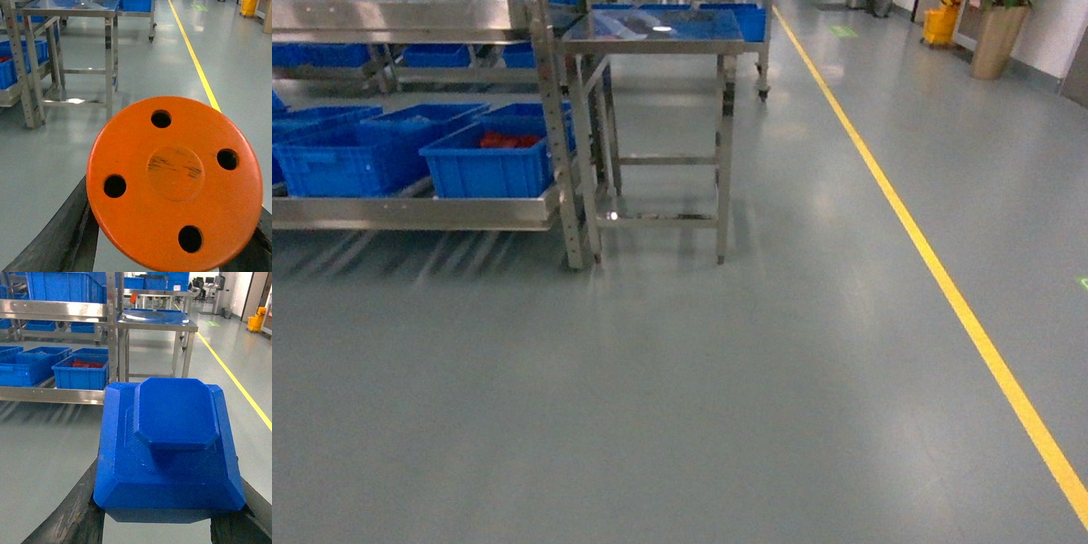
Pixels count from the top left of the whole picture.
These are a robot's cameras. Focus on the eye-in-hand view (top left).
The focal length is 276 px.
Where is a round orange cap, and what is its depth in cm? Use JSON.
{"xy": [174, 179], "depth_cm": 6.7}
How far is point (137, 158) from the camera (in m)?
0.07
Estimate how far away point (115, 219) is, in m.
0.06
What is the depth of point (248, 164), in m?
0.07
